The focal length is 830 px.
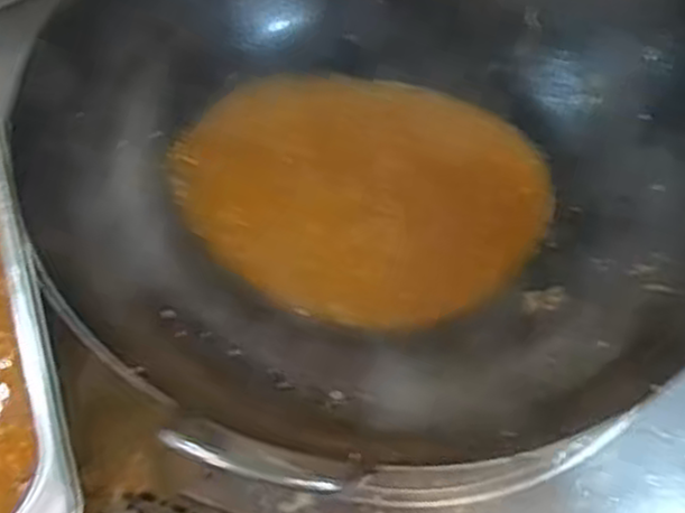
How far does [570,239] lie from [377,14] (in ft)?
0.991

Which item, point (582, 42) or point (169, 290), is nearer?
point (169, 290)

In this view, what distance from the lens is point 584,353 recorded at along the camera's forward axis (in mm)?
600

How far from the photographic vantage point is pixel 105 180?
687 mm

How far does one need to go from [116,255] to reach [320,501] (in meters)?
0.278

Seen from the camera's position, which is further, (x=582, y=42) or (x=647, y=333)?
(x=582, y=42)

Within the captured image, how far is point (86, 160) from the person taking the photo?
2.222 ft

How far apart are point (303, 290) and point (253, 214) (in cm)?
8.4

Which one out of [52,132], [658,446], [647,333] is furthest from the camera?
[658,446]

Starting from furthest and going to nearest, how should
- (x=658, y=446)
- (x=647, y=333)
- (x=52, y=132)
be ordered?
(x=658, y=446) → (x=52, y=132) → (x=647, y=333)

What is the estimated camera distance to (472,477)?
0.750 metres

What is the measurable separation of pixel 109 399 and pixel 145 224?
210 mm

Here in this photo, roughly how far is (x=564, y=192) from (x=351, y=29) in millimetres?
269

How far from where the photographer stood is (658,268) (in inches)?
24.44

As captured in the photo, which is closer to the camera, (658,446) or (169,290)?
(169,290)

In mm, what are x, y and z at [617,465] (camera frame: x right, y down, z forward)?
(240, 178, 736)

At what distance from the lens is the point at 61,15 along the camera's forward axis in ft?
2.143

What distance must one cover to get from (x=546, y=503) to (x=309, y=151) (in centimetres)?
37.0

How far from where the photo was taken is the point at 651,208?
653 mm

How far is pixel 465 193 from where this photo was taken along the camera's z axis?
0.756 m

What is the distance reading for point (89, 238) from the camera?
0.635 meters

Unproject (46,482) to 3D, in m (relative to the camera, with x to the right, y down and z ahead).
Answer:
(-0.181, 0.136, 0.541)

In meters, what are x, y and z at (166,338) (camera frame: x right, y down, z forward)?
(-0.124, 0.056, 0.610)
